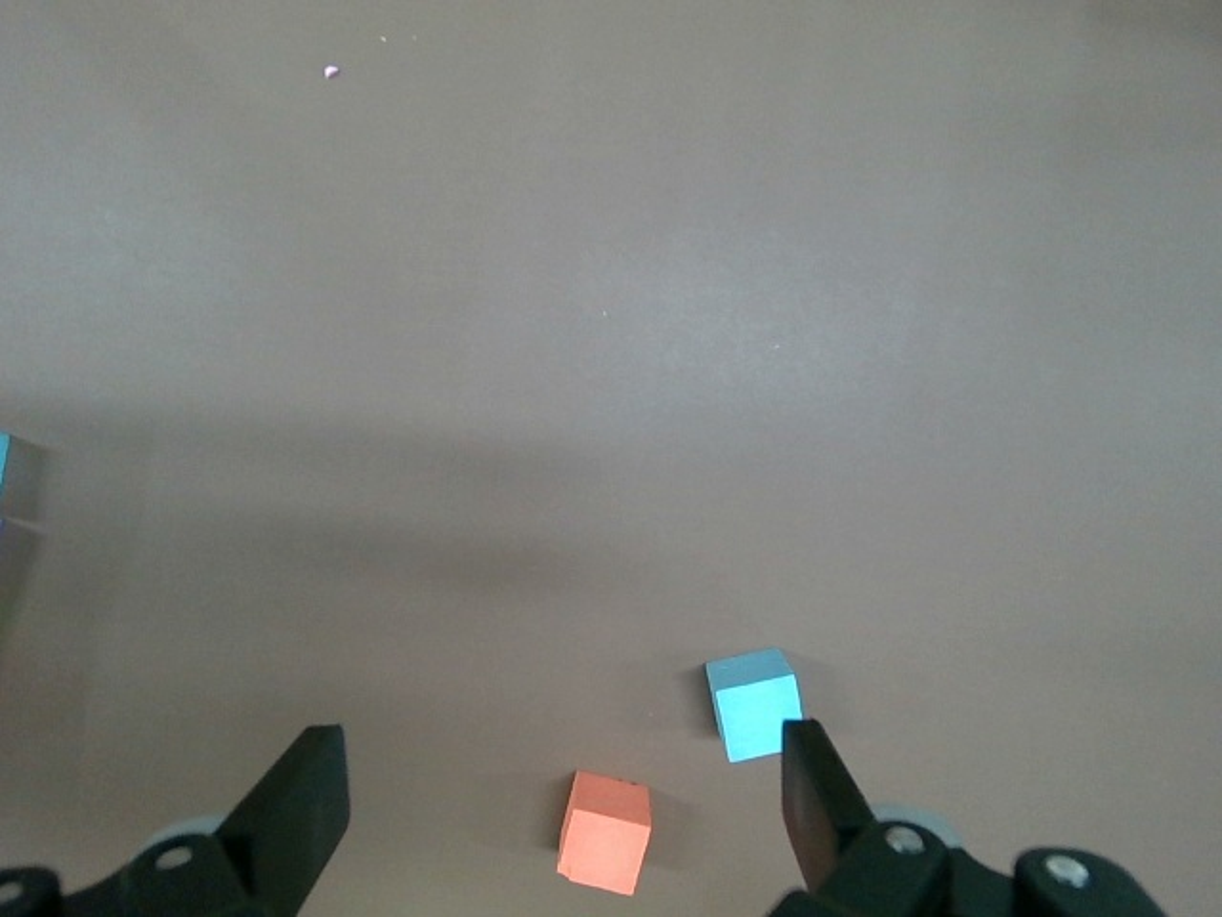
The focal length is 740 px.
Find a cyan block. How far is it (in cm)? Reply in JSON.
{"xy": [753, 703], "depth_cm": 55.2}
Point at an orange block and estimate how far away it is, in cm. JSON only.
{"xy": [606, 831], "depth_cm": 56.5}
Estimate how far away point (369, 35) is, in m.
0.545
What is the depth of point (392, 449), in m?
0.581
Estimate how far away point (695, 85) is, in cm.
55.3
